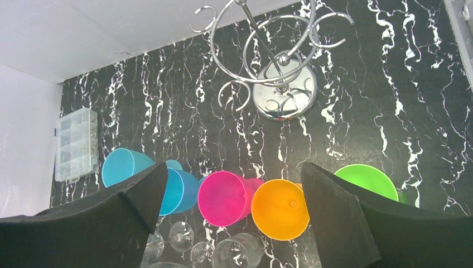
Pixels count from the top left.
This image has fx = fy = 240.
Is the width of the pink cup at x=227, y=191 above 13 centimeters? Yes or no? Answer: No
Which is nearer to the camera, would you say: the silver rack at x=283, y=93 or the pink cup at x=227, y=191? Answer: The pink cup.
